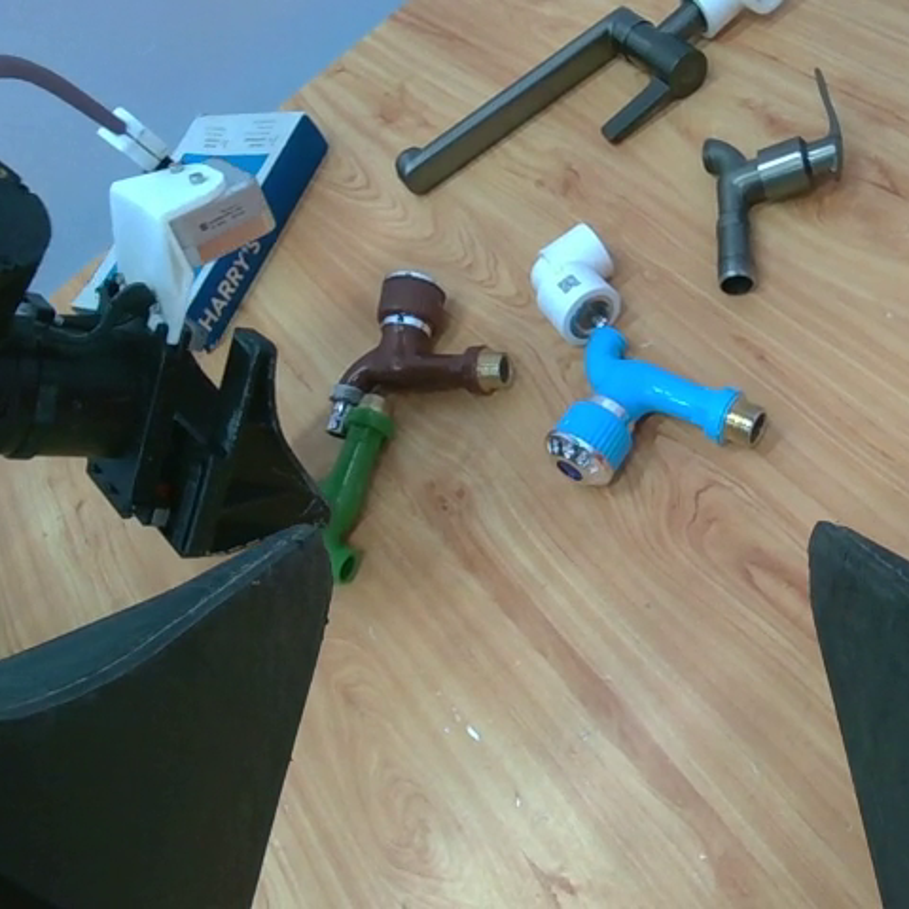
Operator: Sweeping your gaze from the left side of the picture, which of the brown faucet near (398, 368) or the blue faucet near (637, 389) would you notice later?
Robot: the blue faucet
Operator: Pulling the blue faucet near (637, 389) to centre it in the picture: is the leading edge its left or right side?
Robot: left
Operator: Does a tool sliding straight from the white elbow fitting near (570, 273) to the brown faucet near (398, 368) move toward the image's right edge?
Robot: no
Operator: If the robot collected items in top-down order as shown in the photo, which of the green faucet near (370, 427) or the white elbow fitting would be collected later?
Robot: the green faucet
Operator: Would pushing the white elbow fitting away from the green faucet near (370, 427) send it rightward in this image?
Robot: yes
Operator: If detections are sorted by top-left-origin y in descending order, which comes first, the green faucet near (370, 427) or the white elbow fitting?
Robot: the green faucet
